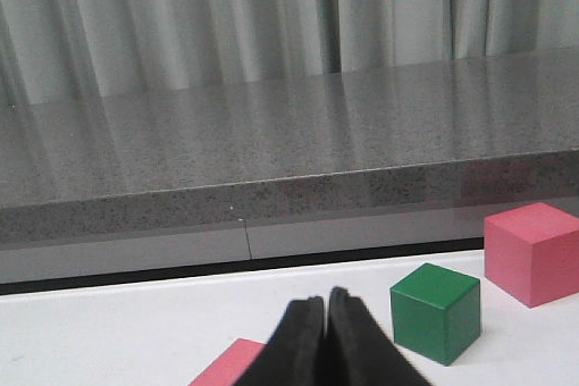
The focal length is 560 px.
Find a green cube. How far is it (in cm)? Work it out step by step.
Location: (435, 301)
Endpoints: (391, 299), (481, 327)
Span in the image = √((481 - 391)² + (327 - 299)²) = 94 px
True span ≈ 7.2 cm
Depth = focal length × true span / span in the image = 560 × 7.2 / 94 = 42.9 cm
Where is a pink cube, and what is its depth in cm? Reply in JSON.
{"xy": [536, 242], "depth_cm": 43.6}
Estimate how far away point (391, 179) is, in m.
0.528
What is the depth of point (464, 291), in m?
0.401
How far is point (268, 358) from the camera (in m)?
0.093
